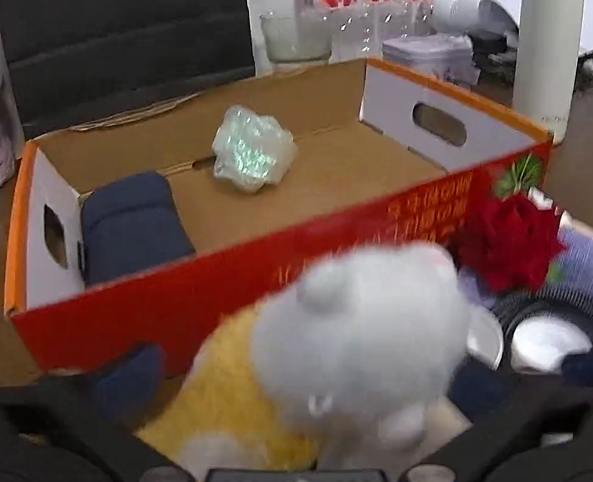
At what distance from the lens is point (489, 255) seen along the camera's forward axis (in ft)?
0.737

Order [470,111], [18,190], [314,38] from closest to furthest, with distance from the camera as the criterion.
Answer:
[18,190], [470,111], [314,38]

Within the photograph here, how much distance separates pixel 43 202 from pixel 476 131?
31.7 cm

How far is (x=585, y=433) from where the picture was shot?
0.064 m

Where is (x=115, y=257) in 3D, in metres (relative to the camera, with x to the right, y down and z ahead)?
(-0.105, 0.010, 0.253)

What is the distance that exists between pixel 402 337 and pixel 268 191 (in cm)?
26.3

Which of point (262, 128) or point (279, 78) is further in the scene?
point (279, 78)

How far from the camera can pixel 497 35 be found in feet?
2.140

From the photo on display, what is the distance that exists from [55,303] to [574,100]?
62.9 centimetres

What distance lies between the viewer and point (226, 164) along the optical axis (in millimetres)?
338

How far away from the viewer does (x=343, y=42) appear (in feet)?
1.850

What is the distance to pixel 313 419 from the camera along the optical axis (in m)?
0.117

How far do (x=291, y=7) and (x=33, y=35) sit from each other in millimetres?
336

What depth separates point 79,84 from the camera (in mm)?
401

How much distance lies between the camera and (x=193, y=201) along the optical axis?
1.151 ft

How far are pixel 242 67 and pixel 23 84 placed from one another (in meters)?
0.229

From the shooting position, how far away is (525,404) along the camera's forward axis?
0.079m

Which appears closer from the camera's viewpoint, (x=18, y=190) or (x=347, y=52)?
(x=18, y=190)

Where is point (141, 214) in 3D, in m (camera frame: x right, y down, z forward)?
(-0.100, -0.017, 0.285)

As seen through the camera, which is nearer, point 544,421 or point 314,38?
point 544,421

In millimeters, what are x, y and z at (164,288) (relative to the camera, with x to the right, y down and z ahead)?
(-56, 20, 187)

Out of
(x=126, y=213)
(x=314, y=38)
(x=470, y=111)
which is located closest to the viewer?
(x=126, y=213)

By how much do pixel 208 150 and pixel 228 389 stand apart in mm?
302
